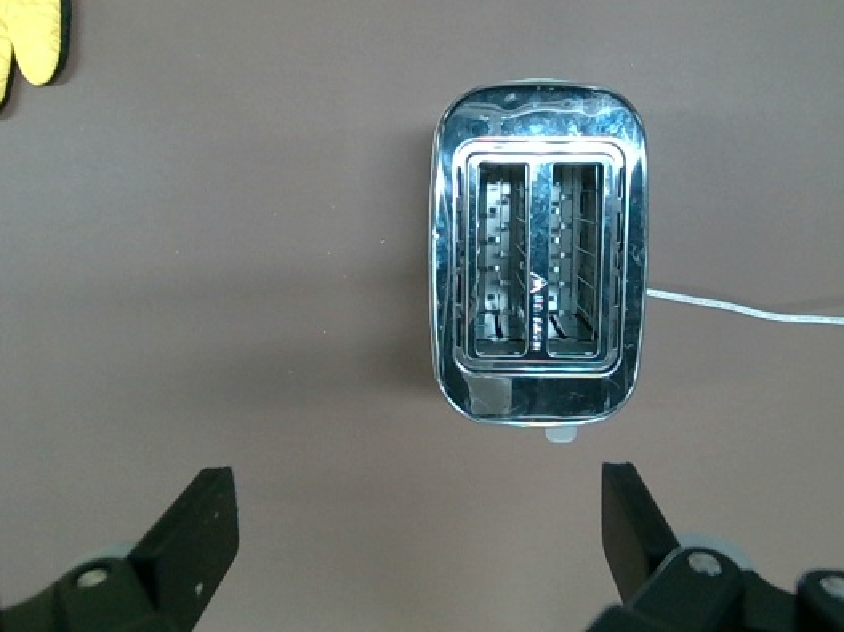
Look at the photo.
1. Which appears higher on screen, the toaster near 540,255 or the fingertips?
the toaster near 540,255
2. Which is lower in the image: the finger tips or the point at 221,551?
the point at 221,551
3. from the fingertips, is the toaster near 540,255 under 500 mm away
yes
